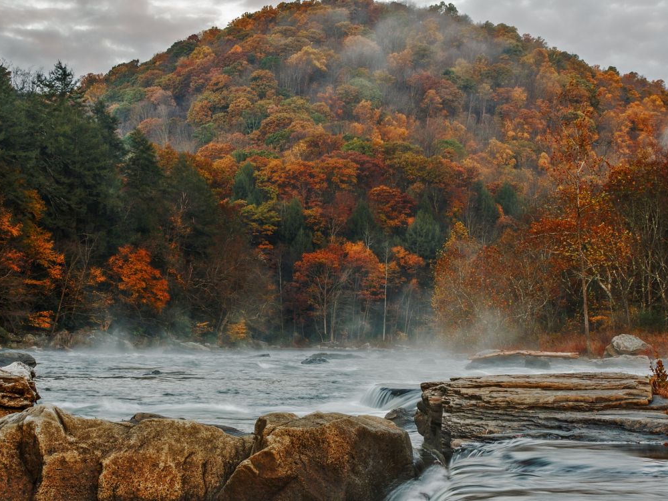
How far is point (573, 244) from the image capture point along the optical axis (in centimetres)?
3368

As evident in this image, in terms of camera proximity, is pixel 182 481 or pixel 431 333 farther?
pixel 431 333

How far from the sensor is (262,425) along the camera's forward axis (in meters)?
8.12

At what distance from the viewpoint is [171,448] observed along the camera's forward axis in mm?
7626

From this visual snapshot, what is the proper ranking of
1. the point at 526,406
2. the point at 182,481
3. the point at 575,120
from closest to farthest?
1. the point at 182,481
2. the point at 526,406
3. the point at 575,120

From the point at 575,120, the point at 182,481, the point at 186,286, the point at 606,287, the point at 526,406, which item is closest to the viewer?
the point at 182,481

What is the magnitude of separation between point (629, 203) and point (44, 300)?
40.7 meters

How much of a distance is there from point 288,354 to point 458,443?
4710 centimetres

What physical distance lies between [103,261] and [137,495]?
5601 cm

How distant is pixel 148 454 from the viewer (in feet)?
24.6

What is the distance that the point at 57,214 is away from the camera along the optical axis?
56578 millimetres

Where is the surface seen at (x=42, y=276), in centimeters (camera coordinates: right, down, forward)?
(-2180, 192, 5267)

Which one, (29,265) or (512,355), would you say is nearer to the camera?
(512,355)

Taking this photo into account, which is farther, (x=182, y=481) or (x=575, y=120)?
(x=575, y=120)

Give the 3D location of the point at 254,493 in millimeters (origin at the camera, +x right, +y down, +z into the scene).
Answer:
(-839, 2551, 7383)

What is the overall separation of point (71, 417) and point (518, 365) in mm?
26541

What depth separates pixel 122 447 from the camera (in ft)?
24.8

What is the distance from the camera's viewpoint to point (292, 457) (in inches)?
299

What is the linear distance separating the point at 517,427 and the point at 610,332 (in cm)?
2831

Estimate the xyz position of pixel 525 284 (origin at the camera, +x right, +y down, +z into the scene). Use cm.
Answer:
(1280, 226, 4682)

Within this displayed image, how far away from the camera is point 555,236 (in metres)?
36.2

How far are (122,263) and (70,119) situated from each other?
1449cm

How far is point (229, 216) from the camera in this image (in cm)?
7723
